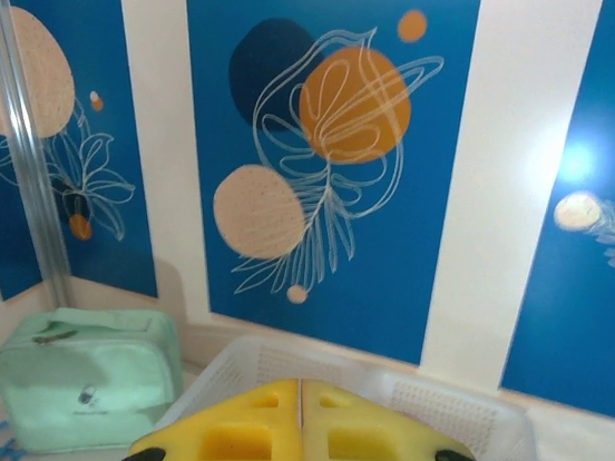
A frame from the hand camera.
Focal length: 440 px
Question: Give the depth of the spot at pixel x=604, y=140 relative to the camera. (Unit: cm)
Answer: 53.0 centimeters

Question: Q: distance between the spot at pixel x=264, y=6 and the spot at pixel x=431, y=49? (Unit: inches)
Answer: 9.5 inches

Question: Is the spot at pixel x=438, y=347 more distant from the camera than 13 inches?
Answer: yes

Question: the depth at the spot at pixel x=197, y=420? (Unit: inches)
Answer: 2.8 inches

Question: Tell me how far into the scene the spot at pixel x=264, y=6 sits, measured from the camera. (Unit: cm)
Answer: 62.0 centimeters

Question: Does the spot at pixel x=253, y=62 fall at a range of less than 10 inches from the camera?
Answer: no

